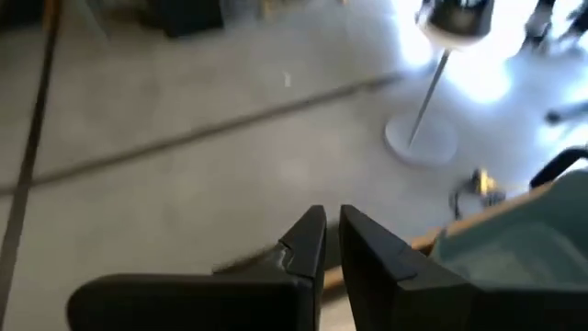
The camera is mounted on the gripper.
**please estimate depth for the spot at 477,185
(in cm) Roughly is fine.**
139 centimeters

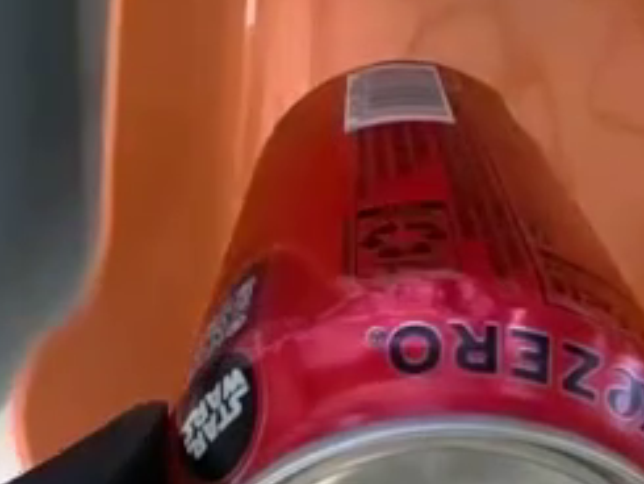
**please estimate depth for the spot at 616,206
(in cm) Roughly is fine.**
26 centimeters

